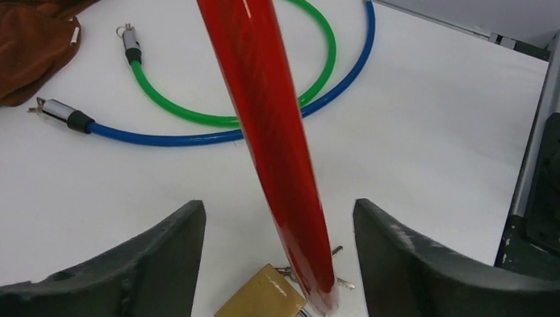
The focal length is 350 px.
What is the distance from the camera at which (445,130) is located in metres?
0.432

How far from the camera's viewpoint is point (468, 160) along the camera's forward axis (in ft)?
1.337

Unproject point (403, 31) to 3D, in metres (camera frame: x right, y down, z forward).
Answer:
(0.193, -0.200, 0.545)

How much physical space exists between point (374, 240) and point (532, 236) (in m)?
0.336

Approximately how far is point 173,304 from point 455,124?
0.434 metres

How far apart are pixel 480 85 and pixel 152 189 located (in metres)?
0.451

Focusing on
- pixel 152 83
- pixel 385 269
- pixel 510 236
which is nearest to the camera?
pixel 385 269

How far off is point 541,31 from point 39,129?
29.91 inches

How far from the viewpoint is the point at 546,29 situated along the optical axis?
0.560 metres

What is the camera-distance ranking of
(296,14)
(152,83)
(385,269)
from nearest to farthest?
1. (385,269)
2. (152,83)
3. (296,14)

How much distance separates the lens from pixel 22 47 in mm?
481

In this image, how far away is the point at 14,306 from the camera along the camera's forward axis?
0.141 ft

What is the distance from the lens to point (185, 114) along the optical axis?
435mm

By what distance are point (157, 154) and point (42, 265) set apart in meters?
0.158

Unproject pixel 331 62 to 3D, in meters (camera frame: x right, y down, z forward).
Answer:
(0.072, -0.135, 0.492)

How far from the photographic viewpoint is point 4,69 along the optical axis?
0.441 m

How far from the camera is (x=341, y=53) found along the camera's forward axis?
20.15 inches

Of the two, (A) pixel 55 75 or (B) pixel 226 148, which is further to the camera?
(A) pixel 55 75

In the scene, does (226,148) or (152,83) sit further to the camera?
(152,83)

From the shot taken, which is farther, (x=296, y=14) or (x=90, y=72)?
(x=296, y=14)

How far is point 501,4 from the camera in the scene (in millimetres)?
567

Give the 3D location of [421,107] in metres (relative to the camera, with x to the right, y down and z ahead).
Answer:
(0.185, -0.066, 0.453)

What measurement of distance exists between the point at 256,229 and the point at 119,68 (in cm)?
31.4
